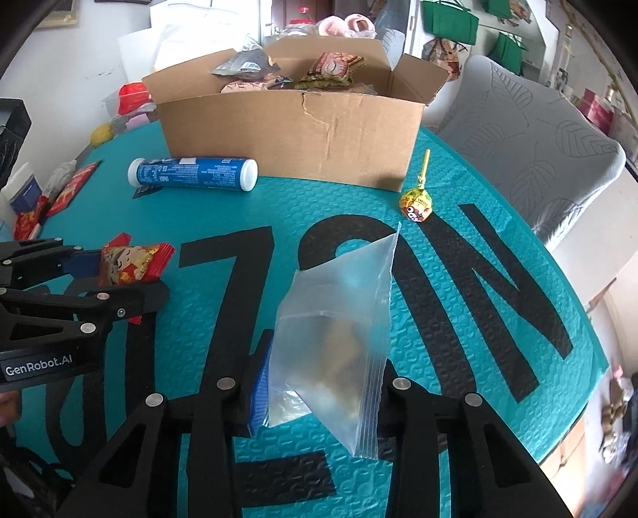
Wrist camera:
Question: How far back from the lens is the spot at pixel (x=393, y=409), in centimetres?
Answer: 7.0

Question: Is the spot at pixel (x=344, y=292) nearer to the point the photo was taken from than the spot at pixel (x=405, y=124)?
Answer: Yes

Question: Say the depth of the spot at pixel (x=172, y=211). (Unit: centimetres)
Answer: 18.7

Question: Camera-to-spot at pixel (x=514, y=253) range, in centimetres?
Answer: 16.7

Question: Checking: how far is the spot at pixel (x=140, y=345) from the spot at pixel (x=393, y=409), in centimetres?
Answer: 14.2

